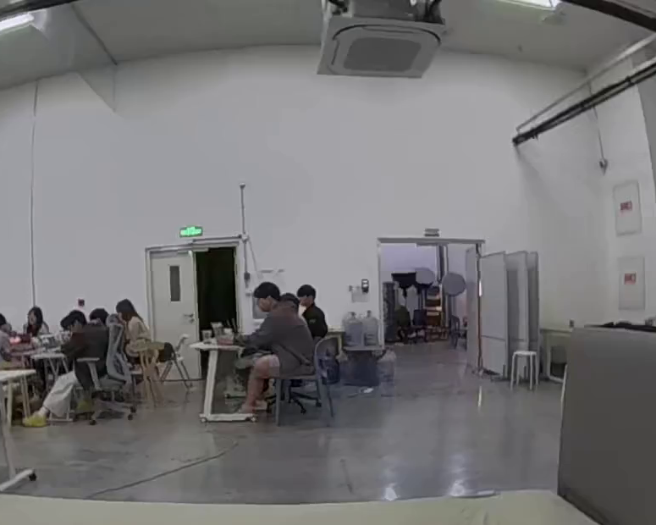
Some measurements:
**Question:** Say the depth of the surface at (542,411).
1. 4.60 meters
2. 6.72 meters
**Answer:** 1. 4.60 meters

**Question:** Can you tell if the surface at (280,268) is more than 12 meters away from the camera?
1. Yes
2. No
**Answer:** 2. No

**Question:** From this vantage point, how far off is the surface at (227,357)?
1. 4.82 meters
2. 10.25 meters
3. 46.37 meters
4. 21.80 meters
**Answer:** 1. 4.82 meters

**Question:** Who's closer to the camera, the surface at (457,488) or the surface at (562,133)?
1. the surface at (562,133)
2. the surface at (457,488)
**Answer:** 2. the surface at (457,488)

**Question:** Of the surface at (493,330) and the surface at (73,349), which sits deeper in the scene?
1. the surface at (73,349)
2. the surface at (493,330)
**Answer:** 2. the surface at (493,330)

